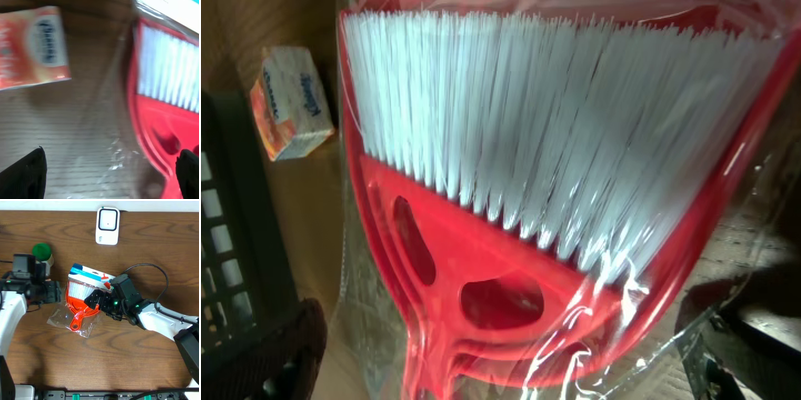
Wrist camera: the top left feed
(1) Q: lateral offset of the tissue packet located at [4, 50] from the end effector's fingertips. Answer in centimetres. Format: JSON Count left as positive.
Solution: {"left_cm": 7.1}
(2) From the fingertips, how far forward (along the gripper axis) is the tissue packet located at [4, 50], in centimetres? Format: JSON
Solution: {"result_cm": 5.8}
